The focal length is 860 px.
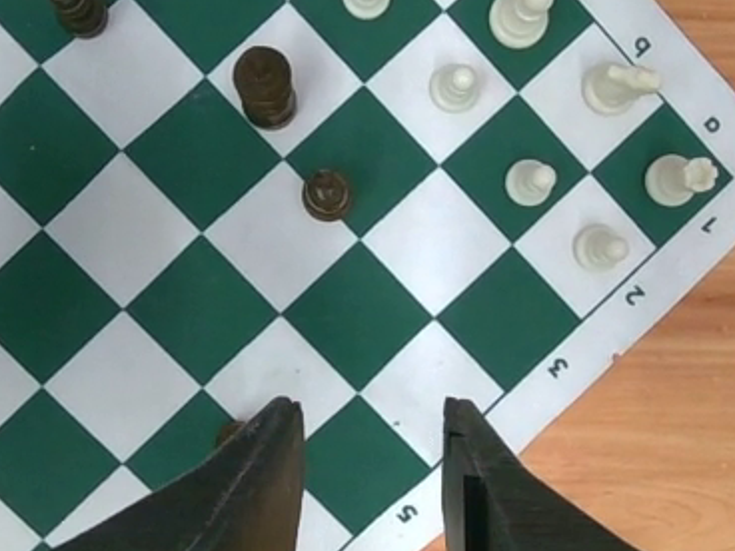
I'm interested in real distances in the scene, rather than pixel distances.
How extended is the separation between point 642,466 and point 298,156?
16.4 cm

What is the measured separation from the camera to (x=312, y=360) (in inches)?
11.60

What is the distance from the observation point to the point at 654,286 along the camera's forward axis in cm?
30.2

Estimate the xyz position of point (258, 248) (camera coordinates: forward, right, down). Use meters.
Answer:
(0.293, -0.036, -0.009)

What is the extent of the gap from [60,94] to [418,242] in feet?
0.418

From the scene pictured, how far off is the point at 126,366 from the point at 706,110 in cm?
22.0

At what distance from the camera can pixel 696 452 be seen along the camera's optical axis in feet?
1.002

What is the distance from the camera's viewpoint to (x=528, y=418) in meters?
0.300

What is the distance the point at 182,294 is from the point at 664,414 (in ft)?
0.574

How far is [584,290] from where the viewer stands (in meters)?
0.300

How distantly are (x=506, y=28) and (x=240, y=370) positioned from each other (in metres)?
0.146

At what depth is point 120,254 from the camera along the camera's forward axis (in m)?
0.290

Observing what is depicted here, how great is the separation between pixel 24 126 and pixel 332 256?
0.357 feet

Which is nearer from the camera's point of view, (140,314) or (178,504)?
(178,504)

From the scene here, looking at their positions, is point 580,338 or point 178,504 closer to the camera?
point 178,504

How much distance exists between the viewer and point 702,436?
12.03 inches

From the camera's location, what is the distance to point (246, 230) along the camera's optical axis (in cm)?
29.2

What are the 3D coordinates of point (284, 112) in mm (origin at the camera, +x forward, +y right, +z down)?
(277, -26, -52)

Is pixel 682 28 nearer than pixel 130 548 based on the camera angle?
No

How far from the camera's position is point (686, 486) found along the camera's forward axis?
0.306 meters

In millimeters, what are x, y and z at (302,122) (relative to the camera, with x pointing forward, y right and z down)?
(293, -21, -51)
